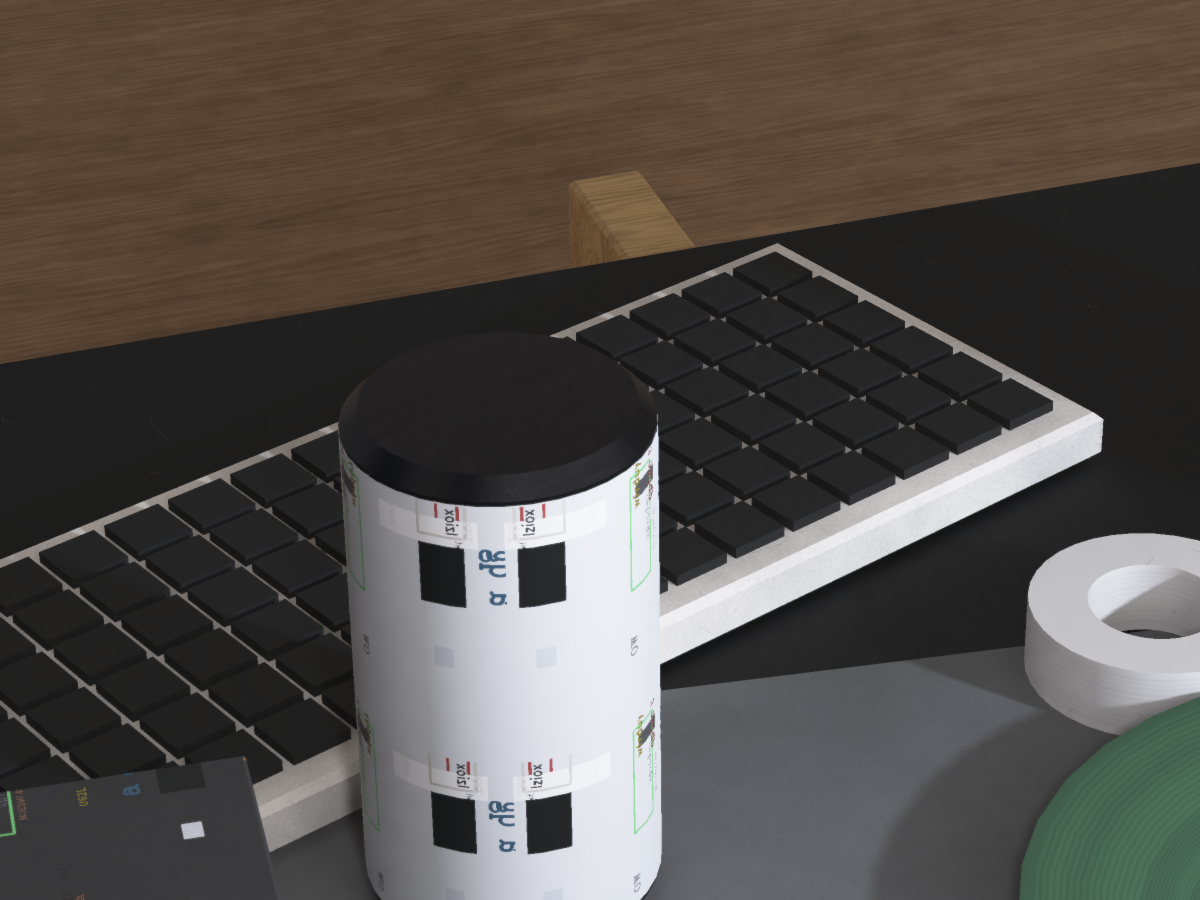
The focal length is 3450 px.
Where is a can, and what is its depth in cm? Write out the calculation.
Pixel: (505, 621)
Endpoints: (350, 617), (659, 615)
Size in pixels = sqrt((659 - 350)**2 + (617 - 615)**2) = 309 px
True size ~ 6.5 cm
Depth = focal length * true size / size in pixels = 3450 * 6.5 / 309 = 72.6 cm
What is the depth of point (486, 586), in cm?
69.6
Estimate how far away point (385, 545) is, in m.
0.701
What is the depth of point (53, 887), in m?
0.663
